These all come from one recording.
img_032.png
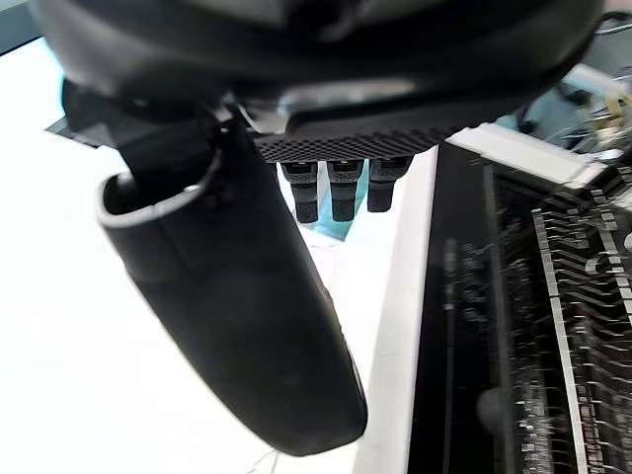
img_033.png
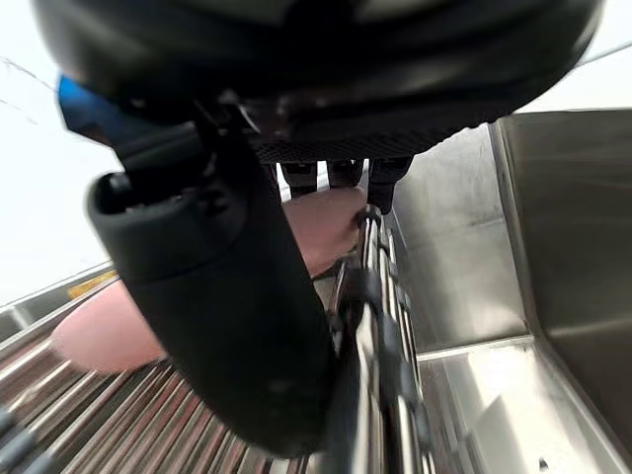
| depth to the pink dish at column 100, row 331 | 6.2 inches |
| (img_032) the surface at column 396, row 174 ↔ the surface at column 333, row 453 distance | 8.2 inches |
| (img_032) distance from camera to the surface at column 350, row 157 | 3.6 inches |
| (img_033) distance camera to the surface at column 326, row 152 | 3.1 inches |
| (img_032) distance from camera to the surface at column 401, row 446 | 8.6 inches |
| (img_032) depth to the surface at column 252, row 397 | 2.6 inches |
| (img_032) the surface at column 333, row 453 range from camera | 8.7 inches |
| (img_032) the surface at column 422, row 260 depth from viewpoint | 12.7 inches |
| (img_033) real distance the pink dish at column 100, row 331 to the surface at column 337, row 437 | 6.3 inches |
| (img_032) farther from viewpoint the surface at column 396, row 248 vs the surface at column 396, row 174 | the surface at column 396, row 248 |
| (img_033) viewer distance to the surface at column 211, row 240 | 1.9 inches |
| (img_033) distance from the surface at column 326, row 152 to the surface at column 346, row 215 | 2.1 inches |
